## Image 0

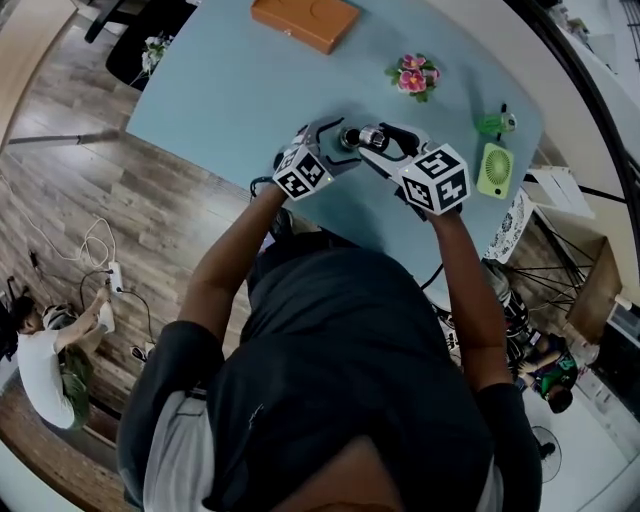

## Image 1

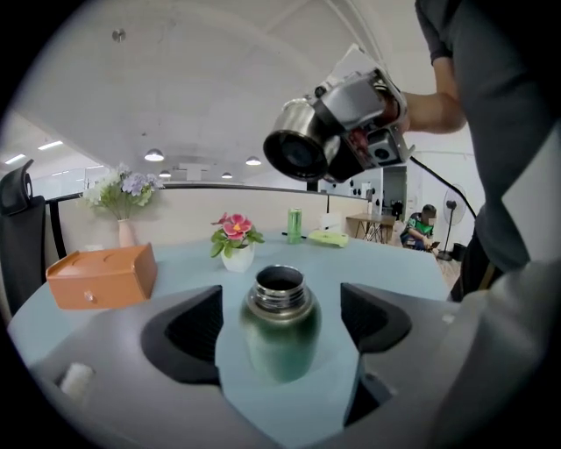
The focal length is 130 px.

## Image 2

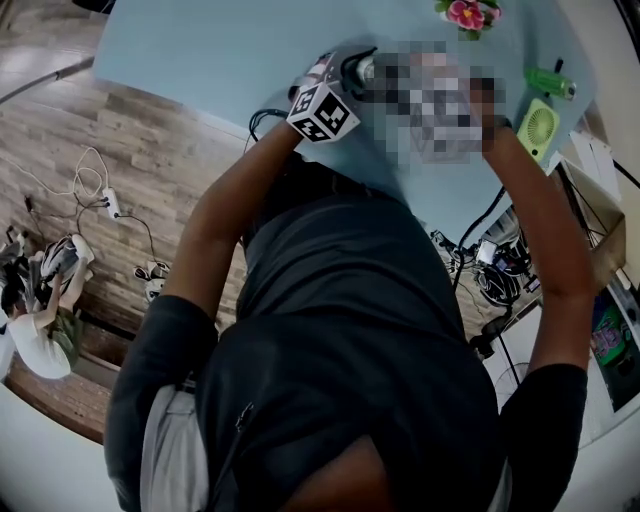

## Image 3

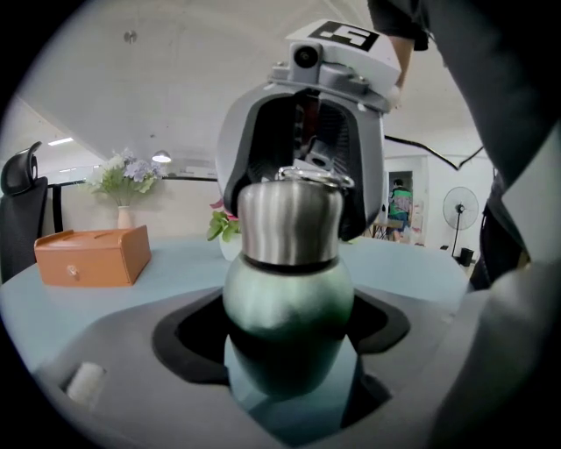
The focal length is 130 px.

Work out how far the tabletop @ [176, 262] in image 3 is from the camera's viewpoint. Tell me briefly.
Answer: 9.9 in.
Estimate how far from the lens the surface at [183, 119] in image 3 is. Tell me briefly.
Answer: Its depth is about 98.5 in.
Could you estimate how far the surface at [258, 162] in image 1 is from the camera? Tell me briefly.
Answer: 175.0 in or so.
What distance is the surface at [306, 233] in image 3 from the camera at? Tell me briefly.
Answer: The surface at [306, 233] in image 3 sits about 2.4 in away.
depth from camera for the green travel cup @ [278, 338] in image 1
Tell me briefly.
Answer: Close to 2.9 in.
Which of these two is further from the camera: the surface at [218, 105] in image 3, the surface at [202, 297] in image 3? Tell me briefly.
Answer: The surface at [218, 105] in image 3 is further away.
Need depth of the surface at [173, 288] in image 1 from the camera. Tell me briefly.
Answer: Around 8.7 in.
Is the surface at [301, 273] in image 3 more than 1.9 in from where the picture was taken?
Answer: yes
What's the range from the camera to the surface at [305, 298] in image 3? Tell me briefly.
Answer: Depth: 2.4 in.
